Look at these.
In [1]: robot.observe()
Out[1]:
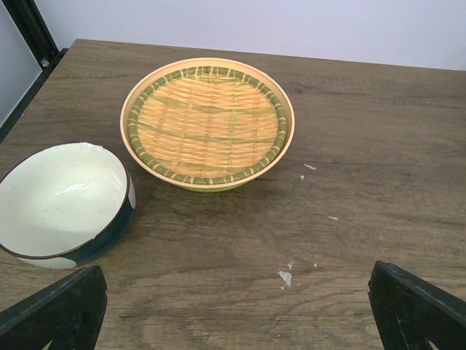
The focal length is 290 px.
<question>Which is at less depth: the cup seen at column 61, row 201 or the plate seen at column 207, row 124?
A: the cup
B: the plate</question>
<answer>A</answer>
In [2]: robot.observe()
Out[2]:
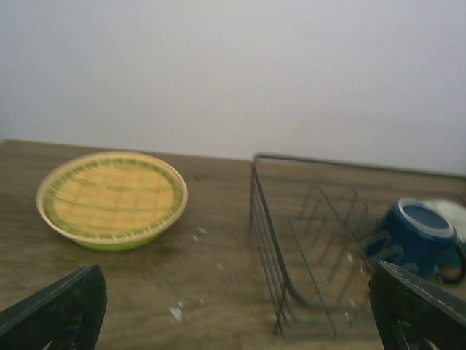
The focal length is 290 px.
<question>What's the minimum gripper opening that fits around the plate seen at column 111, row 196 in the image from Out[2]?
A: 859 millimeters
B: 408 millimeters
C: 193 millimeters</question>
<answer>C</answer>
